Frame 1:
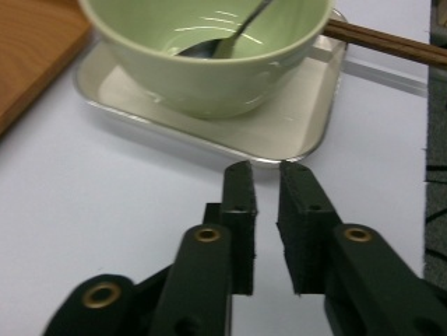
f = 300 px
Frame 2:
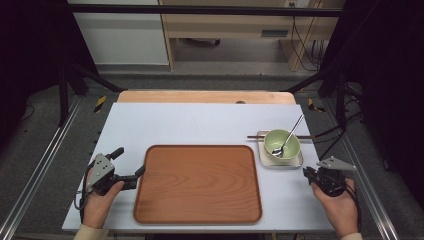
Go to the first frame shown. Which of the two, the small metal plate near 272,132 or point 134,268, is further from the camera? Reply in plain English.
Of the small metal plate near 272,132 and point 134,268, the more distant from the viewpoint is the small metal plate near 272,132.
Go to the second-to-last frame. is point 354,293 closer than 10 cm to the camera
Yes
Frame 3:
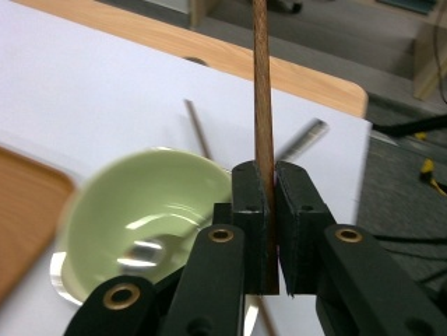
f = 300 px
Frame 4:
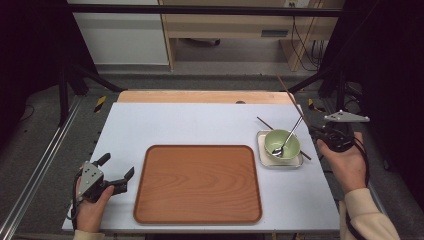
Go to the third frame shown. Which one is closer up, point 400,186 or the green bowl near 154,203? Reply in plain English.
From the camera's viewpoint, the closer of point 400,186 and the green bowl near 154,203 is the green bowl near 154,203.
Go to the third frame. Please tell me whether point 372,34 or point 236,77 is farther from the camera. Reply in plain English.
Of point 372,34 and point 236,77, the one farther from the camera is point 372,34.
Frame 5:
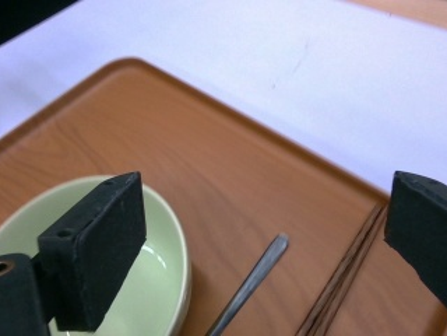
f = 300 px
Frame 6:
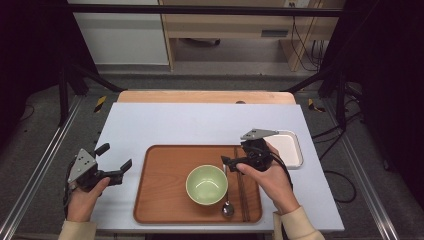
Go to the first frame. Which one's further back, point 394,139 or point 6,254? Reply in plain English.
Out of point 394,139 and point 6,254, the one further from the camera is point 394,139.
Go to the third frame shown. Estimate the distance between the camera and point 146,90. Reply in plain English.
In camera coordinates, point 146,90 has a depth of 36.9 cm.
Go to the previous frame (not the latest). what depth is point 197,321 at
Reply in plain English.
Point 197,321 lies at roughly 19.4 cm from the camera.
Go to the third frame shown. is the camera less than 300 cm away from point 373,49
Yes
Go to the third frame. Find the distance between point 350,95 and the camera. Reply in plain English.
The camera depth at point 350,95 is 41.9 cm.
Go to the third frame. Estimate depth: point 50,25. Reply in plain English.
Point 50,25 lies at roughly 43.3 cm from the camera.
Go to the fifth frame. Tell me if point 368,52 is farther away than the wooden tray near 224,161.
Yes
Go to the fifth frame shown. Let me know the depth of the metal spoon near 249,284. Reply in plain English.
The metal spoon near 249,284 sits 20.0 cm from the camera.
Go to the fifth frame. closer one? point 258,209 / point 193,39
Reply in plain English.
Out of point 258,209 and point 193,39, closest to the camera is point 258,209.
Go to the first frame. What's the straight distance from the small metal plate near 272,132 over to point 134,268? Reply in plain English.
As the crow flies, the small metal plate near 272,132 to point 134,268 is 10.6 cm.
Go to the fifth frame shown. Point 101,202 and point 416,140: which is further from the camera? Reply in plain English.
Of point 101,202 and point 416,140, the one sitting further away is point 416,140.
